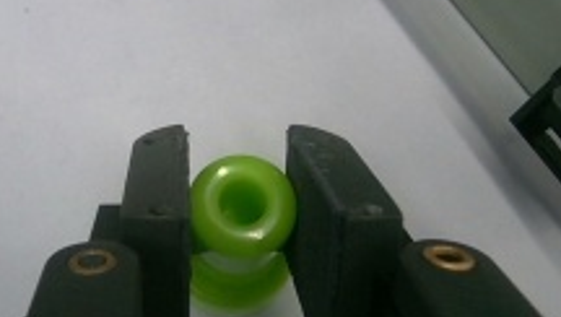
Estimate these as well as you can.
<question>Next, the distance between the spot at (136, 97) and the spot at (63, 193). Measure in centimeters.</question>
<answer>3.0 cm.</answer>
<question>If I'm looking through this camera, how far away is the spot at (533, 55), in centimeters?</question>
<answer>13.5 cm.</answer>
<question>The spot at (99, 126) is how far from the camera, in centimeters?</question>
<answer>13.4 cm.</answer>
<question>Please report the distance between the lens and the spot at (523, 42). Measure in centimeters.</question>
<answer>13.6 cm.</answer>
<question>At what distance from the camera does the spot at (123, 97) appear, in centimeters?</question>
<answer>13.8 cm.</answer>
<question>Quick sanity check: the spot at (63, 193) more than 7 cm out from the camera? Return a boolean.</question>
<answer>True</answer>
